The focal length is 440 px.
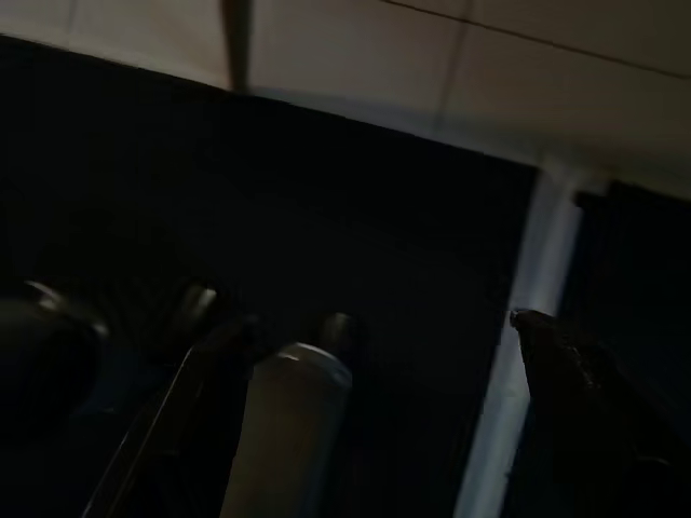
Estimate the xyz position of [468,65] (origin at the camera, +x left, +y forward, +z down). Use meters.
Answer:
(-0.182, 0.643, -0.279)

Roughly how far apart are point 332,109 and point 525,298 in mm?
389

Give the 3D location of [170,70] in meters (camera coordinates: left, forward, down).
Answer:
(0.245, 0.611, -0.258)

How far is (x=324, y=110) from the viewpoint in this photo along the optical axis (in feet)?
2.048

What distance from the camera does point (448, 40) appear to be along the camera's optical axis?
2.108 ft

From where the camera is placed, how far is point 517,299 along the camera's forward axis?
63.0cm

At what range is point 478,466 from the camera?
0.628m

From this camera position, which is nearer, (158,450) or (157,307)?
(158,450)

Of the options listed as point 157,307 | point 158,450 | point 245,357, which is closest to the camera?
point 158,450

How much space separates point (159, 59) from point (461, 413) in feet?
2.178

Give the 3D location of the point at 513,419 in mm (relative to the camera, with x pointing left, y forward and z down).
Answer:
(-243, 627, 238)

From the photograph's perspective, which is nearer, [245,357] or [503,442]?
[245,357]

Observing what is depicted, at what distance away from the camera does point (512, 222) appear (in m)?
0.631

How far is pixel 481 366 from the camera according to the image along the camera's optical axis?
634mm

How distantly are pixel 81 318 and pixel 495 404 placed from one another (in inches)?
21.23

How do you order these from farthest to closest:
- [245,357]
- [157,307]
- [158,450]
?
[157,307], [245,357], [158,450]

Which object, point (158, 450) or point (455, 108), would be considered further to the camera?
point (455, 108)

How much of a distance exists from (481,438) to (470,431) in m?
0.018

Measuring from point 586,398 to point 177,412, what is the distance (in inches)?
2.82

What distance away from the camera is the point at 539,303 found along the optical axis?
24.76 inches

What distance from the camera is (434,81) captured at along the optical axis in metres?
0.641

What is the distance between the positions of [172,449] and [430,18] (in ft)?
2.305

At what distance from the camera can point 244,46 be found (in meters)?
0.608
